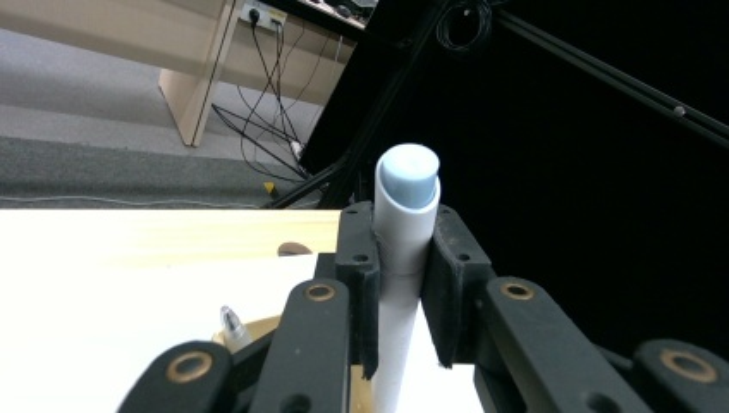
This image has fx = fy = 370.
### Checking: how far is the white marker at [404, 250] from the point at [449, 190] (centimeters)? No need to be exact.
It comes to 122 cm.

### Checking: how far is the point at [427, 160] from the point at [679, 97] (centimeters)? No need to be exact.
It comes to 110 cm.

### Checking: how far is the point at [47, 245] from the point at [380, 95] (centimeters)? No need to be exact.
It comes to 116 cm.

### Checking: how far is the point at [245, 212] from the point at [490, 38] (centimeters)? No need to be exact.
It comes to 100 cm.

### Would you say the white marker at [404, 250] is behind the point at [679, 97], depth-wise, from the camera's view?
no

